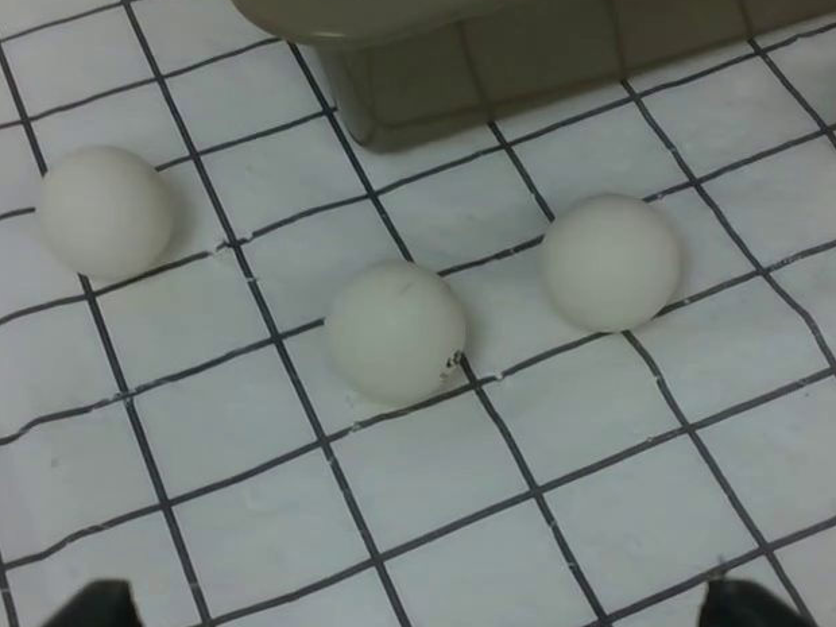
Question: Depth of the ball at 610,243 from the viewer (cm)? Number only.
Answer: 34.3

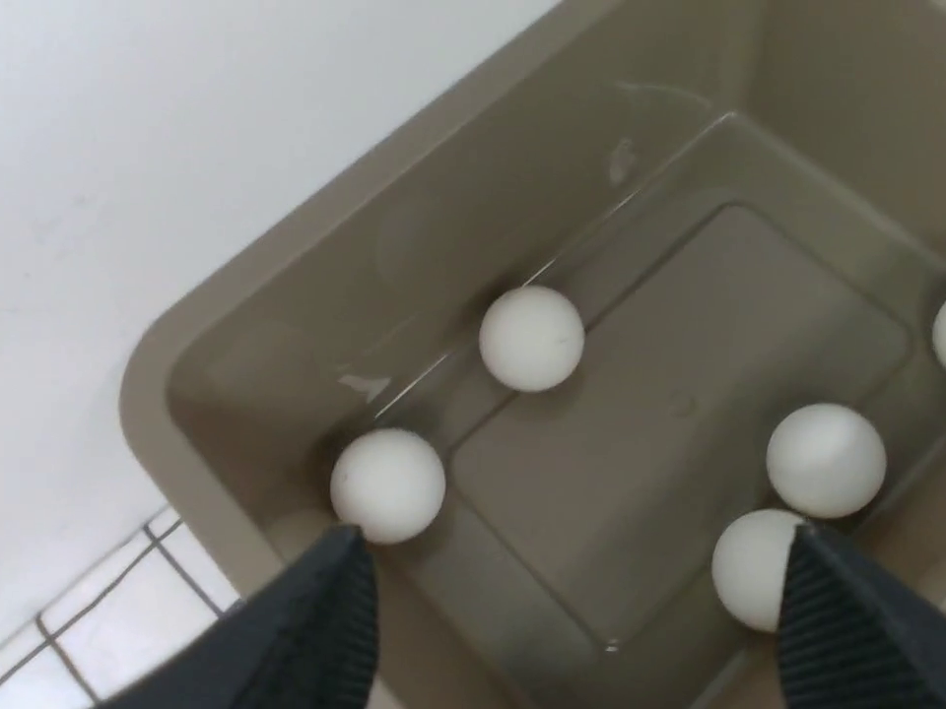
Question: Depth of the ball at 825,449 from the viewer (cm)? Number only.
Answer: 29.9

